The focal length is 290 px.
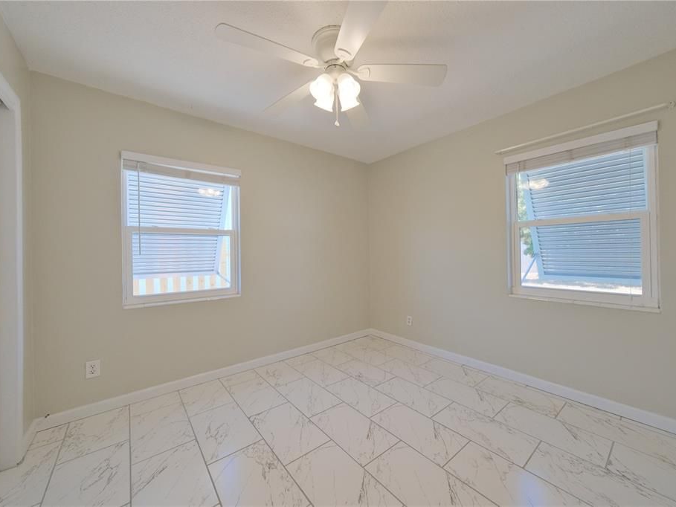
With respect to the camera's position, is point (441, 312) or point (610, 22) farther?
point (441, 312)

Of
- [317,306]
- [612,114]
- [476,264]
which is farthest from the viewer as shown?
[317,306]

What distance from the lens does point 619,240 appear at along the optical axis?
207 centimetres

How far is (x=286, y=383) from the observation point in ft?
8.60

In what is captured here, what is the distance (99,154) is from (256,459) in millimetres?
2450

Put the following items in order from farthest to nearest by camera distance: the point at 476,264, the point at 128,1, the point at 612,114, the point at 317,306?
the point at 317,306, the point at 476,264, the point at 612,114, the point at 128,1

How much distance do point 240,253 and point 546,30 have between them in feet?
9.46

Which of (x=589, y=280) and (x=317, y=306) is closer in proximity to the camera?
(x=589, y=280)

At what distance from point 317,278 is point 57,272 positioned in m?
2.28

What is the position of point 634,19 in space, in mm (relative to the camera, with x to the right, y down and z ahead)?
(1683, -1325, 1561)

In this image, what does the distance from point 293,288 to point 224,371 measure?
1.07 metres

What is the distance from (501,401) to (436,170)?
2342 mm

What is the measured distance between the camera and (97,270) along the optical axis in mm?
2265

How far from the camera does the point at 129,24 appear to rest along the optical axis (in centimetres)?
165

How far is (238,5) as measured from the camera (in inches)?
59.8

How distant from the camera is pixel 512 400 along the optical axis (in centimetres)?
224

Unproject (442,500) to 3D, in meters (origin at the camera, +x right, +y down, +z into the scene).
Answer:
(0.51, 1.20, 1.37)

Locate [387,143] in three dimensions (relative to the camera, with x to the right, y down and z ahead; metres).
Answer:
(0.59, -1.29, 3.33)

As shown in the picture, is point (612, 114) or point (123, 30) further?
point (612, 114)

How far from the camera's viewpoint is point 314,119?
2.73m

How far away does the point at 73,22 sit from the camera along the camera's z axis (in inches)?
64.8

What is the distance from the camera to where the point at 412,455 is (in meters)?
1.68

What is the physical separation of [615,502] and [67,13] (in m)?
3.74
